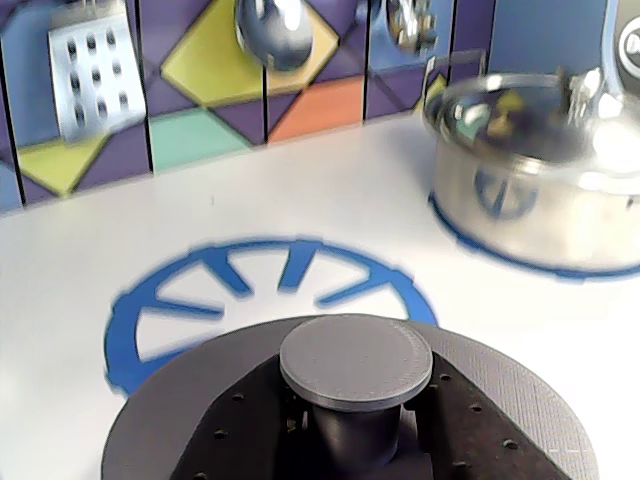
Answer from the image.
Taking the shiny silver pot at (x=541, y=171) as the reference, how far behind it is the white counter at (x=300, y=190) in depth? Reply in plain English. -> The gap is 7.4 centimeters.
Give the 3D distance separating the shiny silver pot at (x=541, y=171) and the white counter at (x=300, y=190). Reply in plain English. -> Somewhere around 10.8 centimeters.
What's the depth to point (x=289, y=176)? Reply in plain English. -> 28.5 centimeters or so.
